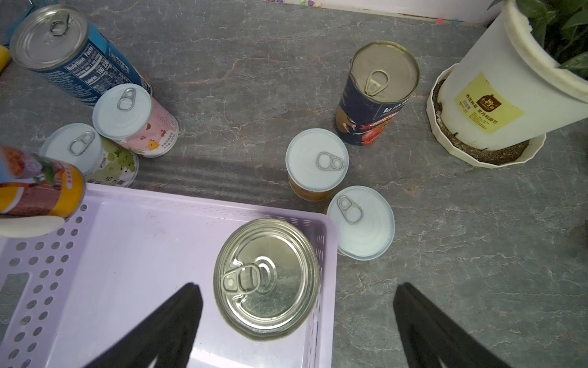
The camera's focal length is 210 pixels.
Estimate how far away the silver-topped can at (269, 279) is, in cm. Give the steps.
True size ≈ 8.5 cm
Opposite edges: (213, 279), (319, 279)
Size in pixels = 319 - 213 = 106 px
Depth = focal length * true size / size in pixels = 210 * 8.5 / 106 = 16.8 cm
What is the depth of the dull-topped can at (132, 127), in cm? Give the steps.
True size ≈ 6.9 cm
Opposite edges: (123, 146), (150, 96)
Size in pixels = sqrt((150 - 123)^2 + (146 - 96)^2) = 57 px
Depth = focal length * true size / size in pixels = 210 * 6.9 / 57 = 25.4 cm
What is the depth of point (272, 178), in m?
0.301
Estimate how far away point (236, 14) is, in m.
0.378
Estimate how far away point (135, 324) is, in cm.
25.4
